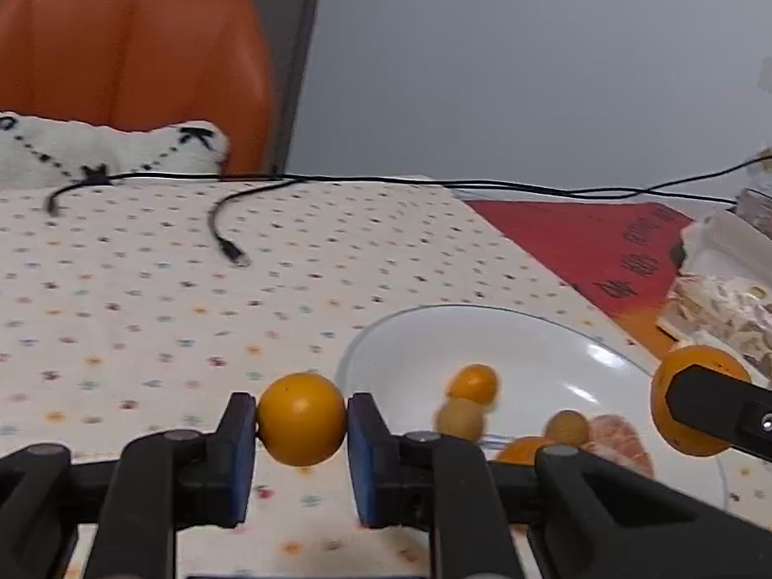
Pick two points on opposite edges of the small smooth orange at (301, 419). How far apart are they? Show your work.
Physical span ≈ 2.2 cm
Endpoints: (301, 372), (301, 468)
Span in pixels = 468 - 372 = 96 px
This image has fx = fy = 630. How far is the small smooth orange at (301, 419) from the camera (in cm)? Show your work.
Distance from the camera = focal length * physical span / span in pixels = 630 * 2.2 / 96 = 14.4 cm
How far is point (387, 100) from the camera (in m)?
1.50
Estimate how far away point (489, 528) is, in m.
0.07
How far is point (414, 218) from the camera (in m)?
0.57
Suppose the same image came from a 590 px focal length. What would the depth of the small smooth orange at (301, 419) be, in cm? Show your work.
Distance from the camera = focal length * physical span / span in pixels = 590 * 2.2 / 96 = 13.5 cm
